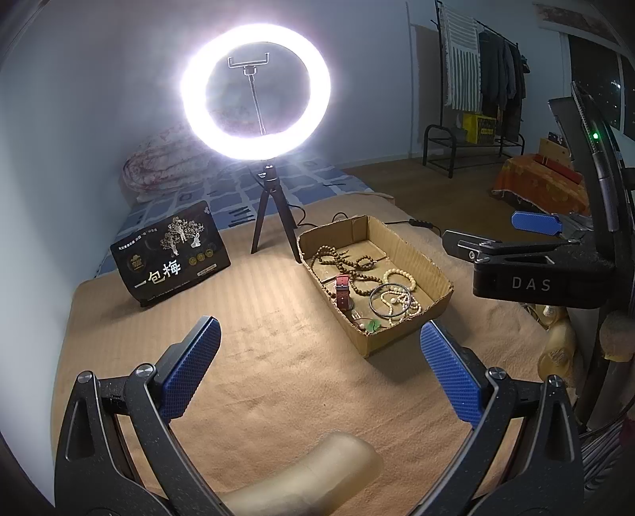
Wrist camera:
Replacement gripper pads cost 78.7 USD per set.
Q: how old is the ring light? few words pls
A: Can't tell from the photo
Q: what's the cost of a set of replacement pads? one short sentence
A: A set of replacement gripper pads costs 78.7 USD.
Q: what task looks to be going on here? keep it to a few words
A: Possibly sorting jewelry in a box
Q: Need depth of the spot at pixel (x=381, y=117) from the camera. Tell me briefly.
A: The distance from the camera to the spot at pixel (x=381, y=117) is 180.5 cm.
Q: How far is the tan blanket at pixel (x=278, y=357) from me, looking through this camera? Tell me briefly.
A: The estimated depth of the tan blanket at pixel (x=278, y=357) from the camera is 33.2 cm.
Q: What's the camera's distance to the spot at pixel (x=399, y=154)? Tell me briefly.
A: In camera coordinates, the spot at pixel (x=399, y=154) has a depth of 206.3 cm.
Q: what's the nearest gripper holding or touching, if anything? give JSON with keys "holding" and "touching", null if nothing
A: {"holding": null, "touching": null}
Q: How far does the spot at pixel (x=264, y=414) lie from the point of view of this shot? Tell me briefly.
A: The spot at pixel (x=264, y=414) has a depth from the camera of 26.1 cm.
